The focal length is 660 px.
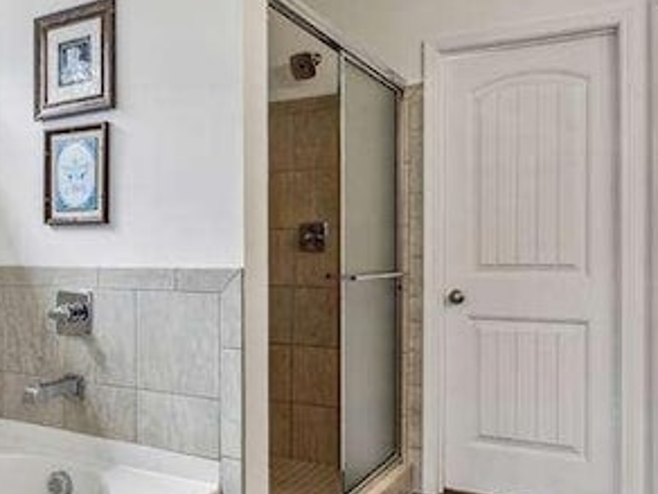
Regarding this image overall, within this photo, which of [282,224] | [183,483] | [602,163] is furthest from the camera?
[602,163]

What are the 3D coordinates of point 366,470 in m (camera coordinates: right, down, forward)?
(0.14, 0.93, 2.78)

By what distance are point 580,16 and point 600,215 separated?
821 millimetres

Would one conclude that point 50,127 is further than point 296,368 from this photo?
No

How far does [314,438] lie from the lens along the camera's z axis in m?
2.60

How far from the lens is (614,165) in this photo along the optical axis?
117 inches

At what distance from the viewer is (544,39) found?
10.2ft

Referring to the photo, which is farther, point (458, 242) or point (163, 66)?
point (458, 242)

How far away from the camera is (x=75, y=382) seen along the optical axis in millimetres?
1946

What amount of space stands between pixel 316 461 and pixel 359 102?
1454 mm

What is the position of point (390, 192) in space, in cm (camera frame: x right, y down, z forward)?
(26, -25, 318)

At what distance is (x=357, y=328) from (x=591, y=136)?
127 cm

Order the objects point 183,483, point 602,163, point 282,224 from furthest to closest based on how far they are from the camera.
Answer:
point 602,163
point 282,224
point 183,483

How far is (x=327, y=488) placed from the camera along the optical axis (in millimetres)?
2512

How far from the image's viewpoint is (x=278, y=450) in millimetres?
2325

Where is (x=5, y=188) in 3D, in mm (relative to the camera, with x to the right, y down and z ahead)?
(-1126, -207, 2151)

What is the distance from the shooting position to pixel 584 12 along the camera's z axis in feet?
9.87

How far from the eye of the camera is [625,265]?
289 cm

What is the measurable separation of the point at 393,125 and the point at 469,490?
1717 mm

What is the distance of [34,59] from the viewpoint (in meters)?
2.10

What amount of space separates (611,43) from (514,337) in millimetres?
1276

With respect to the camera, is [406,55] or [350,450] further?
[406,55]

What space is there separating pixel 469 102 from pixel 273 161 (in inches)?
47.2
